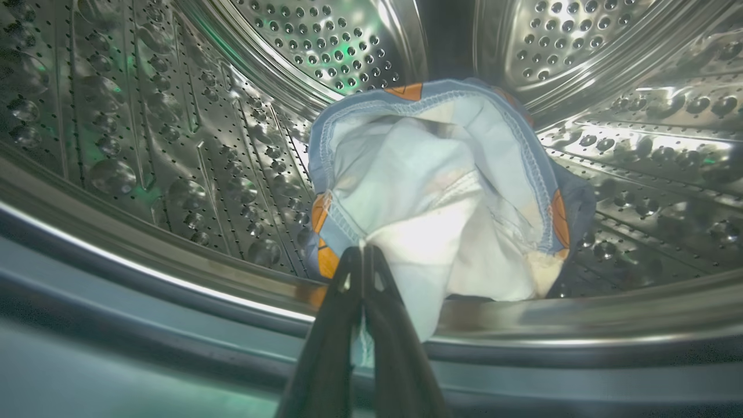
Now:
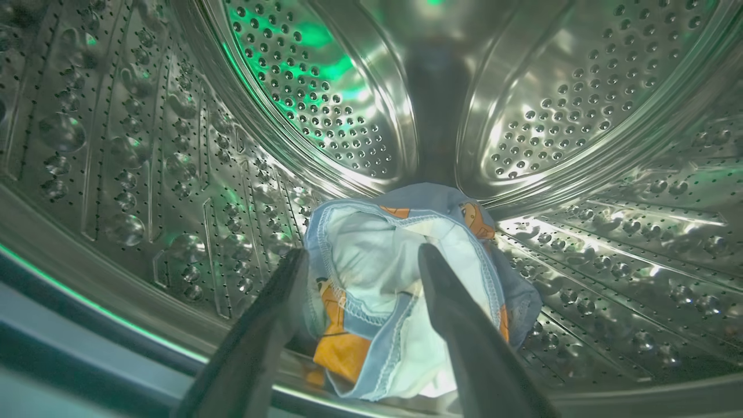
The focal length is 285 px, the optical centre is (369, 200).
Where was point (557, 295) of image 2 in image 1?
[609, 200]
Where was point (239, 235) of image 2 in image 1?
[242, 179]
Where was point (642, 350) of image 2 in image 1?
[724, 243]
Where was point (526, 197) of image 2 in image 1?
[563, 99]
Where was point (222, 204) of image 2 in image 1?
[218, 147]
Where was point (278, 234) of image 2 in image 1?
[285, 176]
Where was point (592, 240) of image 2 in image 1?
[648, 131]
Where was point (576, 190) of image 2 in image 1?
[624, 78]
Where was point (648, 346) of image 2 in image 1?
[730, 238]
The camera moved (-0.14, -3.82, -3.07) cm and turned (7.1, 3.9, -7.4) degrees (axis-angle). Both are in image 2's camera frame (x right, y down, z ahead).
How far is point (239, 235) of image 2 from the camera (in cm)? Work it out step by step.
Match in image 1: (242, 179)
Lens distortion: small
With the camera's turn undone = (242, 179) rotated by (-7.1, -3.9, 7.4) degrees = (220, 196)
Parallax in y = 196 - 235 = -39 px
Pixels from centre = 196 - 200 = -4 px
Depth = (focal length * move down - pixels from centre * move ahead) / parallax = (285 * (-3.82) - (-4) * (-3.07)) / (-39) = (-1088.7 - 12.28) / (-39) = -1100.98 / (-39) = 28.2 cm
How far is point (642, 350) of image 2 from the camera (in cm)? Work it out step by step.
Match in image 1: (724, 243)
Lens distortion: too large to triangulate
Depth: about 19.7 cm
